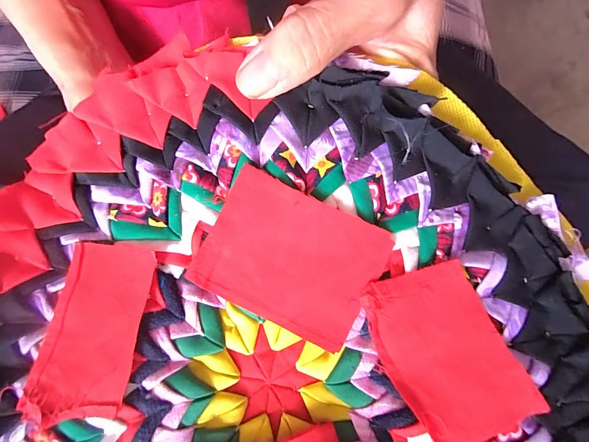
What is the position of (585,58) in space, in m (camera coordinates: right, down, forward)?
(1.079, -0.603, 1.150)

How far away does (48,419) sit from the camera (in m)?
0.119

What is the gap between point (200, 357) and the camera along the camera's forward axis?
5.20 inches

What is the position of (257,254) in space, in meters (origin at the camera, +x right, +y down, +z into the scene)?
(-0.016, 0.014, 0.132)

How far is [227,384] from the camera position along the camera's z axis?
130 millimetres

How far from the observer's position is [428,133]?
0.131 meters

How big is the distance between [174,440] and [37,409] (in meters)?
0.054

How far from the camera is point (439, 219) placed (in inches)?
5.41

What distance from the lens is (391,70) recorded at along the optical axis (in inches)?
5.13

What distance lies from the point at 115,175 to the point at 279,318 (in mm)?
99

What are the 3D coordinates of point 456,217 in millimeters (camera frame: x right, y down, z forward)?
(72, -2, 138)

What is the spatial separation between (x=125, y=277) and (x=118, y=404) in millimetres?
50

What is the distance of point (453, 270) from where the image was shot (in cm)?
13.1

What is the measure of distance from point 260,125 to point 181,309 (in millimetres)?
87

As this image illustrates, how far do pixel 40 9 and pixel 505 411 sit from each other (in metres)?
0.343

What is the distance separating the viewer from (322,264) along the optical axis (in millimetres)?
130

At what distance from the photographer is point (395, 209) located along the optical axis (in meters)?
0.136

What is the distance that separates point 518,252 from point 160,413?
6.44 inches
